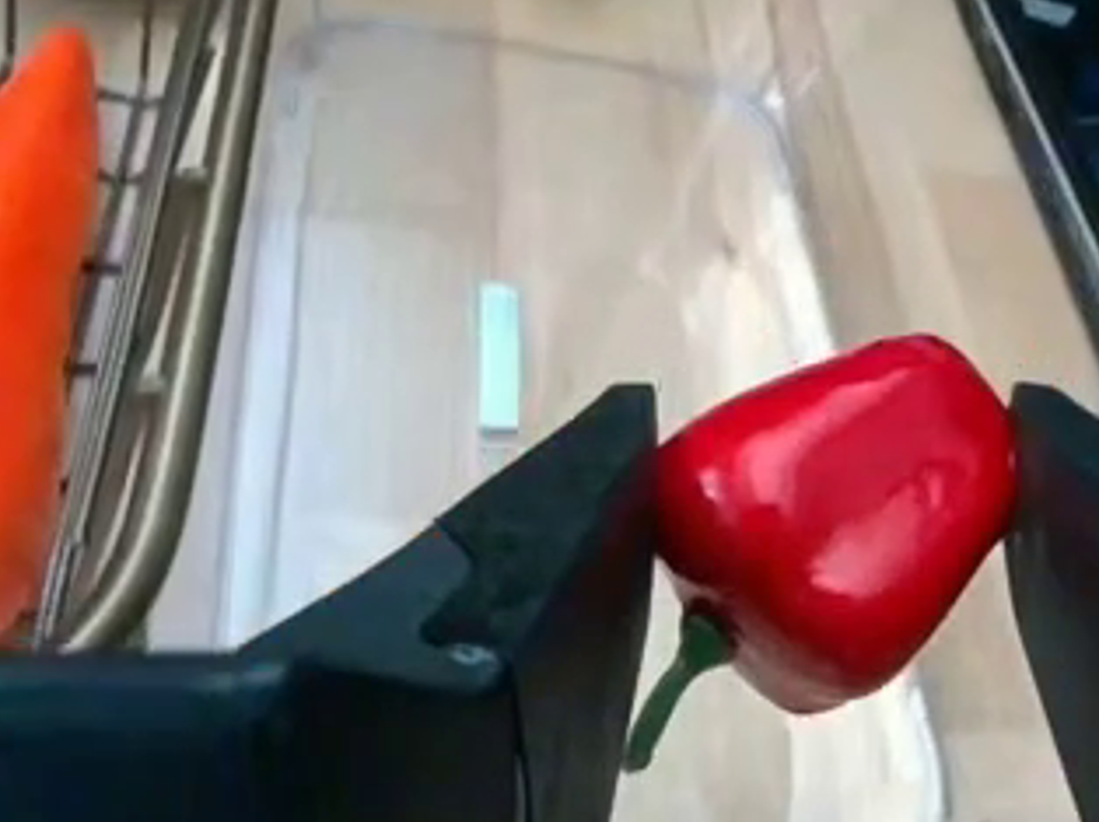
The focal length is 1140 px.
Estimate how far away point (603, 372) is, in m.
0.28
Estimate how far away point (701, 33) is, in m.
0.38
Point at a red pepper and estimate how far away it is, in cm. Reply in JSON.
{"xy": [838, 480], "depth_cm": 9.1}
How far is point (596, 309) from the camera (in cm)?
28.6
